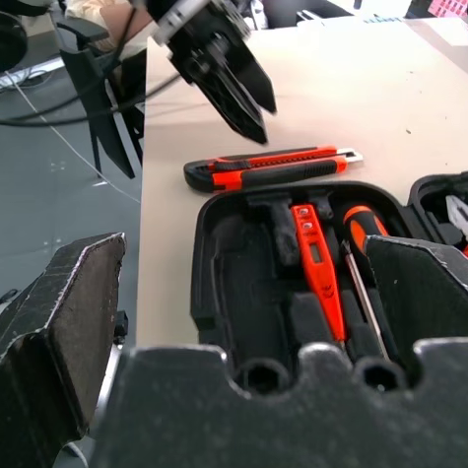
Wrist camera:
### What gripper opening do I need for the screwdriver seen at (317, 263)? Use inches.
0.7 inches.

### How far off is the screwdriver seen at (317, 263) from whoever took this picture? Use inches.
9.6 inches.

